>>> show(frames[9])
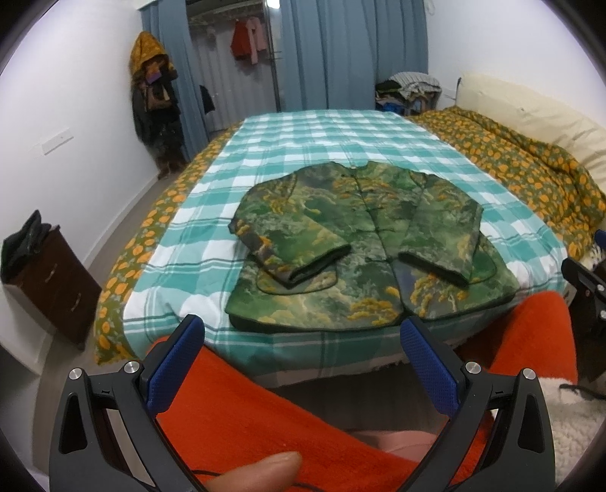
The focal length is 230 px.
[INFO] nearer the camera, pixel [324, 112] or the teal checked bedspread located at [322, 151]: The teal checked bedspread located at [322, 151]
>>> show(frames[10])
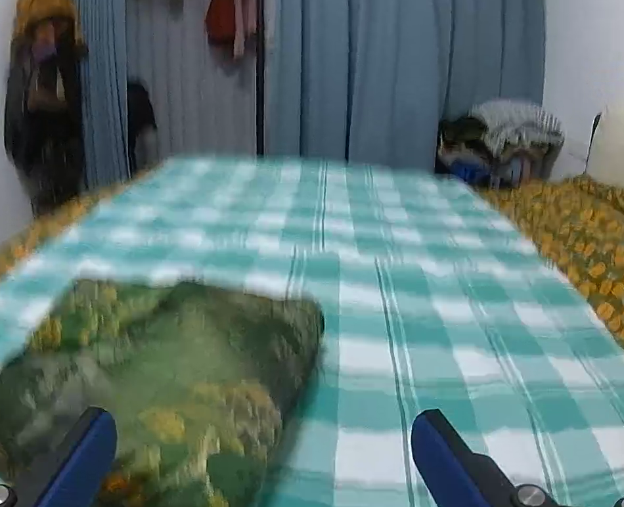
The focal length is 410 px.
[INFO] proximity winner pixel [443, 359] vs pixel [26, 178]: Pixel [443, 359]
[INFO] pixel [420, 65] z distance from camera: 2.1 meters
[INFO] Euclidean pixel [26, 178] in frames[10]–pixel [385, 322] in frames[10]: 2.6 meters
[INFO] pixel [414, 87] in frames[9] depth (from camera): 1.8 meters
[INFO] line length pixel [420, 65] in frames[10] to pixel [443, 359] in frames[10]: 2.0 meters
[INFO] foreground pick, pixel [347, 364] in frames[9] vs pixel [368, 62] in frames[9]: Pixel [347, 364] in frames[9]
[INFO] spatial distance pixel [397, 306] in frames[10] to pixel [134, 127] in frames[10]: 2.8 meters
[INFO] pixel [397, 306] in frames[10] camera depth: 0.7 meters
